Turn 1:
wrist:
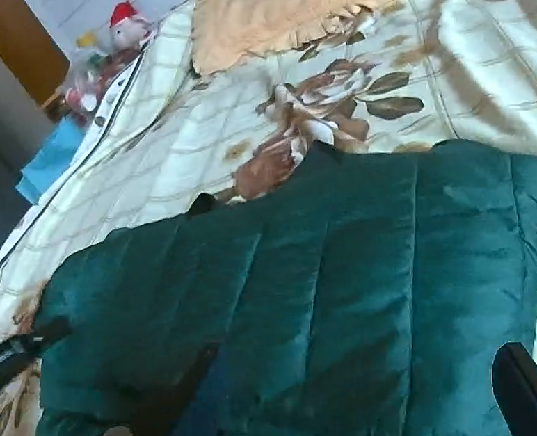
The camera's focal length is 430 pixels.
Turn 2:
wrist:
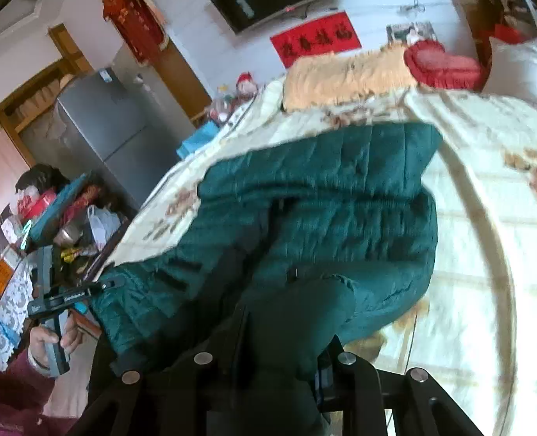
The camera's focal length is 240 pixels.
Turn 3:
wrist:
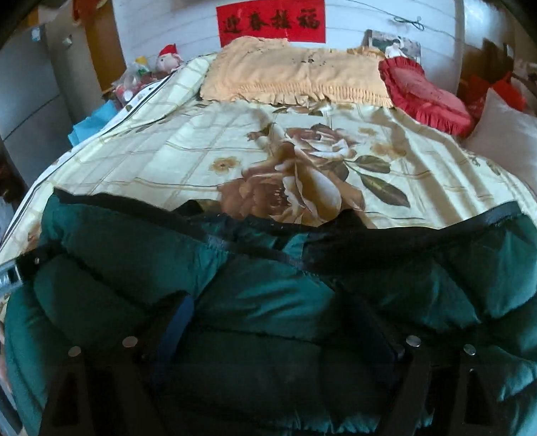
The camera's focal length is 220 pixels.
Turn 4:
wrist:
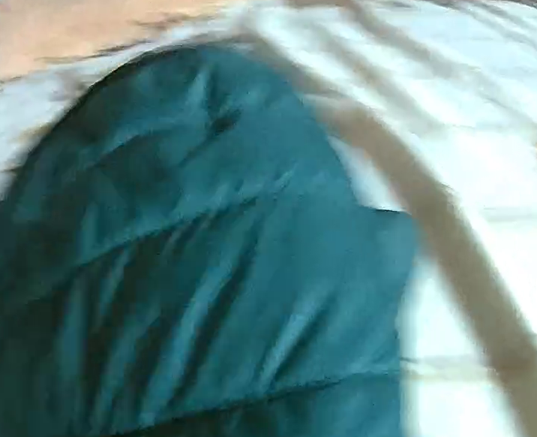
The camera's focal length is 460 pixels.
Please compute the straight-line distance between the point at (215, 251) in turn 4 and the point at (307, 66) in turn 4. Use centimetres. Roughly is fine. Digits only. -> 31
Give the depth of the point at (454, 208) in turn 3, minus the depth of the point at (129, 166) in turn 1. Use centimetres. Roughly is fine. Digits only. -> -55
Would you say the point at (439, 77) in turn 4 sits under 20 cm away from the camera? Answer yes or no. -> No.
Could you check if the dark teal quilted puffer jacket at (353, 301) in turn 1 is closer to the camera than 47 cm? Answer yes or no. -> Yes.
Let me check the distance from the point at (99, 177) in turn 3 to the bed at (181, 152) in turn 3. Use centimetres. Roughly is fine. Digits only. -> 19
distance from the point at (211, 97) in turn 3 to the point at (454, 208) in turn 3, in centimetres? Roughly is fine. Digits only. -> 74
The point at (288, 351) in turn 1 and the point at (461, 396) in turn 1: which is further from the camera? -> point at (288, 351) in turn 1
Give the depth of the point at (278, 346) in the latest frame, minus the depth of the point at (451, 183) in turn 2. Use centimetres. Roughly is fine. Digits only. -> -17
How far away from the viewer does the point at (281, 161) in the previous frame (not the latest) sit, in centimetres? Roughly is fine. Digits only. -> 27
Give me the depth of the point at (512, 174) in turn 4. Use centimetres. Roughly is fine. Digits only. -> 26
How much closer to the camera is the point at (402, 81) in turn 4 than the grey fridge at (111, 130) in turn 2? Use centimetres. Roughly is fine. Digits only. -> 106
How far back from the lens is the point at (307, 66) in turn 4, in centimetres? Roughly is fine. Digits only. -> 38
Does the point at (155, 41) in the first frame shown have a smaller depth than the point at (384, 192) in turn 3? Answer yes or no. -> No.
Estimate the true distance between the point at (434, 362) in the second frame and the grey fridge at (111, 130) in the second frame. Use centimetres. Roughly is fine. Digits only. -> 199
